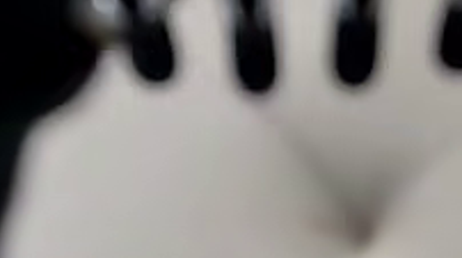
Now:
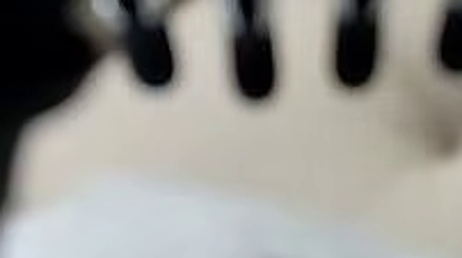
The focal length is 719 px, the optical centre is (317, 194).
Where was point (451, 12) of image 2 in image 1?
on the gripper
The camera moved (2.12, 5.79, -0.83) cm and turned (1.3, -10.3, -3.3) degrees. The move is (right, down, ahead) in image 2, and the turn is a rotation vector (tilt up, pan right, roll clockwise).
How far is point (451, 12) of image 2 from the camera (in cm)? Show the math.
Same point in image 1: it moves with the camera, so can't triangulate
Depth by eye ≈ 13.6 cm
